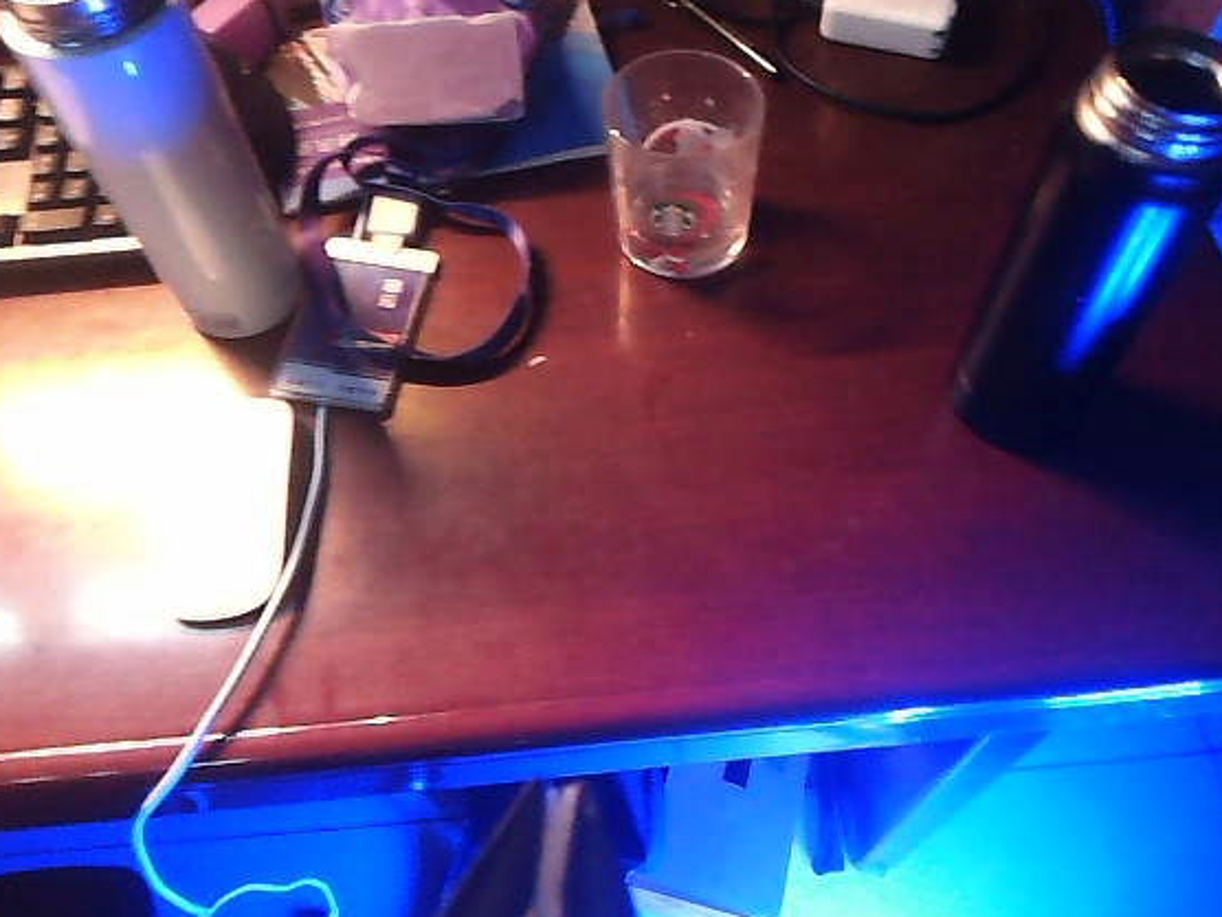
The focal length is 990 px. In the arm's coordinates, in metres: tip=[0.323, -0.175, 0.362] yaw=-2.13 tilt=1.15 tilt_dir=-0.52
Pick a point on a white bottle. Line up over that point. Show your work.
White bottle: at (97, 27)
Spot straight below the gripper: below the image
Offset right in the image ≈ -0.210 m
Offset up in the image ≈ 0.302 m
Image right, in the arm's axes = (cos(yaw), sin(yaw)) = (cos(-2.13), sin(-2.13)) = (-0.531, -0.848)
Image up, in the arm's axes = (-sin(yaw), cos(yaw)) = (0.848, -0.531)
Move = offset right * image right + offset up * image up = -0.210 * (-0.531, -0.848) + 0.302 * (0.848, -0.531) = (0.368, 0.018) m
Goal = tip + move = (0.323, -0.175) + (0.368, 0.018) = (0.691, -0.157) m
Distance to move = sqrt(0.368^2 + 0.018^2) = 0.368 m
Lined up to begin with (within 0.02 m)? 0.368 >= 0.02, so no
